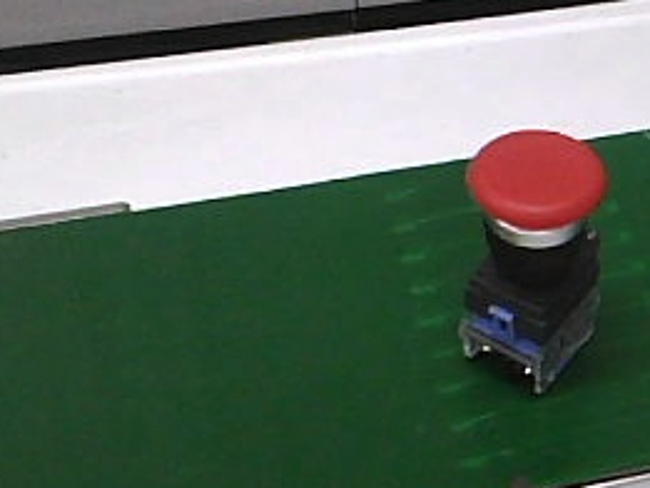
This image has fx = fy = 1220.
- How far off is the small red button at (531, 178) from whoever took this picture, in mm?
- It's 340 millimetres away.
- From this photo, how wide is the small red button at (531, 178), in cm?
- Maybe 3.8 centimetres.
